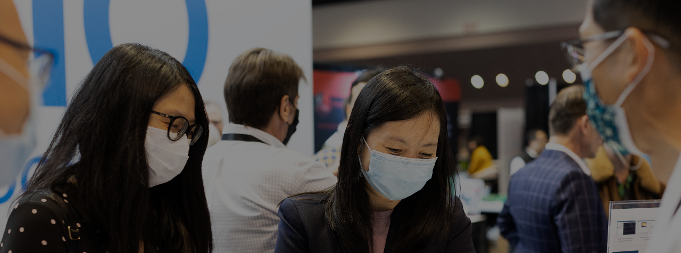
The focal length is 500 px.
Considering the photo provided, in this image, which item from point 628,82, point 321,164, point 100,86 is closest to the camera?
point 628,82

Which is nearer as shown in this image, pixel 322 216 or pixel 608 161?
pixel 322 216

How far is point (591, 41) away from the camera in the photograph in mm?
1008

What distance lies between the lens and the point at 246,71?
217 centimetres

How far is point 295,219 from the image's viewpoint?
1.57 metres

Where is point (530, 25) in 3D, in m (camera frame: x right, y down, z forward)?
(3.40, -1.80, 8.95)

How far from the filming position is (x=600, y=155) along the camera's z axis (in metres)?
2.86

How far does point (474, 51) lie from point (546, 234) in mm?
8179

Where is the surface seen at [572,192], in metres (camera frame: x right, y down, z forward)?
(1.15, 0.32, 2.47)

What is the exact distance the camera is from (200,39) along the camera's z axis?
245cm

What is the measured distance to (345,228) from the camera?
1.55m

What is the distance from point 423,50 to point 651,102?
30.1 ft

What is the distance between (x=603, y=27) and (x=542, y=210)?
182 centimetres

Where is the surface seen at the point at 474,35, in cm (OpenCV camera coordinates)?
(257, -174, 959)

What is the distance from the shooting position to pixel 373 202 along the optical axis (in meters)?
1.67

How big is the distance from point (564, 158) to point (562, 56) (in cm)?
902

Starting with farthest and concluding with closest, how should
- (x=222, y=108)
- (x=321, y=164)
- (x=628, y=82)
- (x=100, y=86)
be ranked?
(x=222, y=108) → (x=321, y=164) → (x=100, y=86) → (x=628, y=82)

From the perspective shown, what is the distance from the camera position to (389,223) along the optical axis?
1683 mm

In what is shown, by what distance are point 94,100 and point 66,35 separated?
803 millimetres

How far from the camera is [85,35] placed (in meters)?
2.01

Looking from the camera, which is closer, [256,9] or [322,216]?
[322,216]

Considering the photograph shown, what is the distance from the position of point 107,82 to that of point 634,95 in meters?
1.26

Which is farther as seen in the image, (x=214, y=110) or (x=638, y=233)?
(x=214, y=110)
